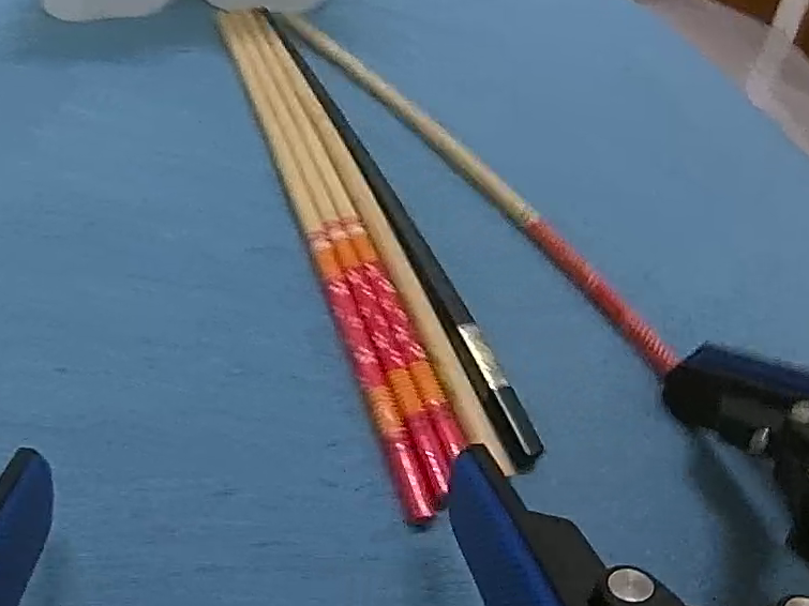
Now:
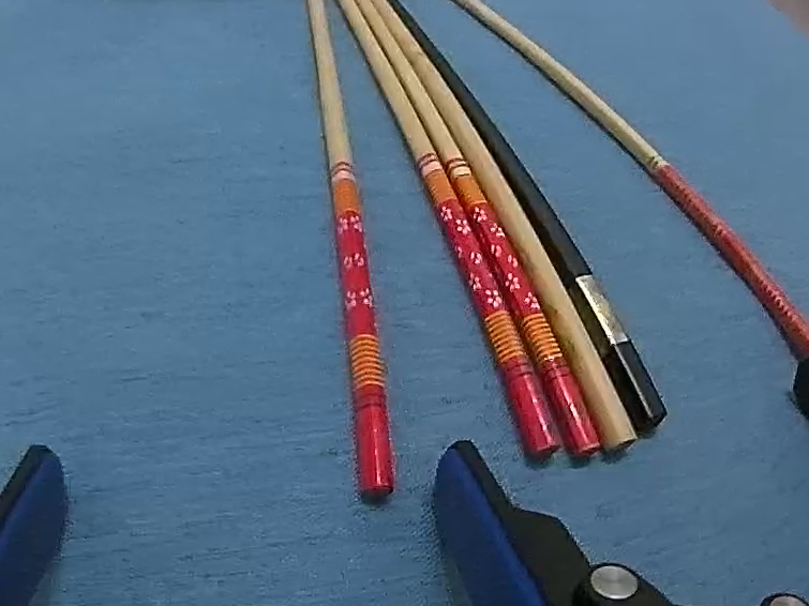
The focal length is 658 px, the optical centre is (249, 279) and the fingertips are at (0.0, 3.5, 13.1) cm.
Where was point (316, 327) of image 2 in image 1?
[226, 376]
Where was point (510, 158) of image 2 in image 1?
[401, 216]
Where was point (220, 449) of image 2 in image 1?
[151, 487]
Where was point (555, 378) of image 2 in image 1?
[438, 421]
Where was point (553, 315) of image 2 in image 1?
[436, 363]
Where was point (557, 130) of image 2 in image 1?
[441, 191]
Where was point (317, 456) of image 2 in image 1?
[239, 494]
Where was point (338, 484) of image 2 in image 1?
[259, 519]
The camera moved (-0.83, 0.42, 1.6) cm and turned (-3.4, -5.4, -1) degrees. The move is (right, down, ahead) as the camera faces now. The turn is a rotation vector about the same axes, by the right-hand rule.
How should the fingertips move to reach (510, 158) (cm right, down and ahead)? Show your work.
In image 1: (401, 216)
Lens distortion: too large to triangulate
Depth by eye ≈ 17.1 cm
Right of the camera ≈ 7.3 cm
Down from the camera ≈ -3.4 cm
From the fingertips = (right, down, depth) - fingertips = (7.3, -3.4, 17.1) - (0.0, 3.5, 13.1) = (7.3, -6.9, 4.0) cm
Between the fingers? no
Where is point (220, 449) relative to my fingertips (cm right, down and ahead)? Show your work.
In image 1: (151, 487)
Lens distortion: too large to triangulate
Depth by eye ≈ 12.3 cm
Right of the camera = (x - centre x) × depth / focal length = (220 - 249) × 12.3 / 658 = -0.5 cm
Down from the camera = (y - centre y) × depth / focal length = (449 - 279) × 12.3 / 658 = 3.2 cm
From the fingertips = (right, down, depth) - fingertips = (-0.5, 3.2, 12.3) - (0.0, 3.5, 13.1) = (-0.5, -0.3, -0.8) cm
Between the fingers? yes
